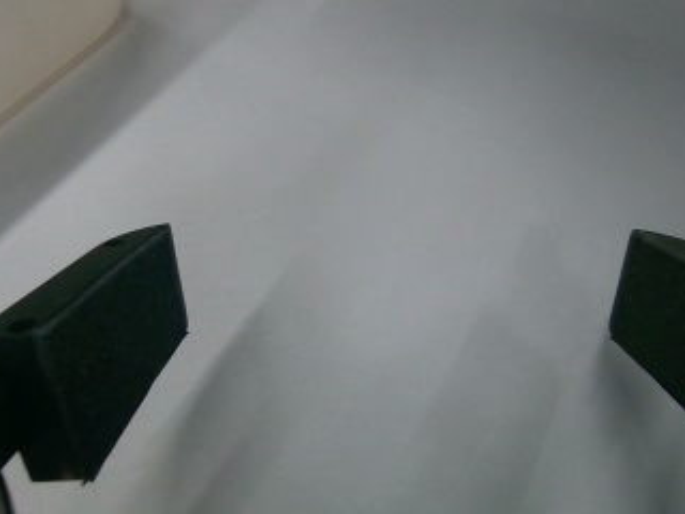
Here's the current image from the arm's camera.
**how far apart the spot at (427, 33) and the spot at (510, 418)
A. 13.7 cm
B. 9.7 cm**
A

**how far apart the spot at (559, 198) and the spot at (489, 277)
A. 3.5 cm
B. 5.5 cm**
A

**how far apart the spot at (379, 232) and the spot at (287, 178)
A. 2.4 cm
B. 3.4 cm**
B

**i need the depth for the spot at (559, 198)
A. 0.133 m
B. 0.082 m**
A

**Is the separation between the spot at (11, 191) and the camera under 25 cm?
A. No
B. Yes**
B

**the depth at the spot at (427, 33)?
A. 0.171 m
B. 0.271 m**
A

